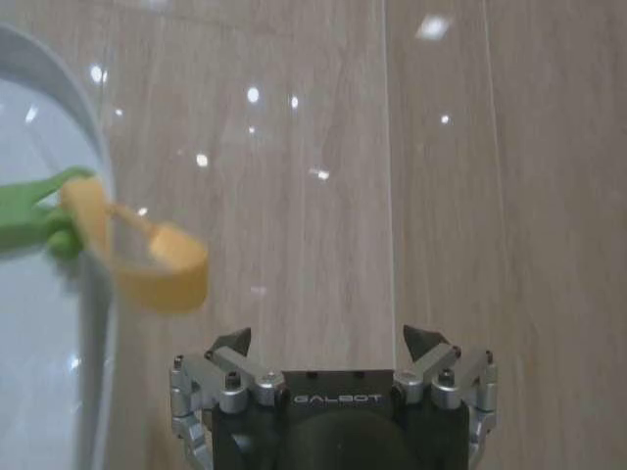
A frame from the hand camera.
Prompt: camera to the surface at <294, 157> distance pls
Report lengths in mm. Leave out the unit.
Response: 563

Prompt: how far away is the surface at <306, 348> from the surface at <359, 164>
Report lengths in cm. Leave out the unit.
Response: 26.2

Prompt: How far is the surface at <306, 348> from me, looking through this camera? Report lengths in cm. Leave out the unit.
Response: 50.4

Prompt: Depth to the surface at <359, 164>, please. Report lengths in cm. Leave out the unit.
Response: 58.0

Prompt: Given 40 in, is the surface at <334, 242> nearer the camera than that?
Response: Yep

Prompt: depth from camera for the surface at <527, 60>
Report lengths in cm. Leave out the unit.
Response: 32.2

